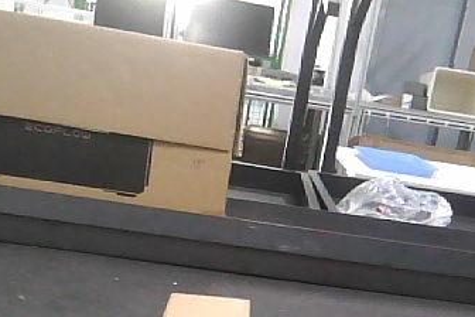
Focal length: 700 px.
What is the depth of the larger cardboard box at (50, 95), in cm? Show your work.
True size ≈ 22.1 cm
Endpoints: (36, 188), (62, 22)
Size in pixels = √((62 − 36)² + (188 − 22)²) = 168 px
Distance = focal length × true size / size in pixels = 700 × 22.1 / 168 = 92.1 cm
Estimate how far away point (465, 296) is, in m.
1.00
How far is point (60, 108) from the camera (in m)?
0.92
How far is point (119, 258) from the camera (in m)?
0.96
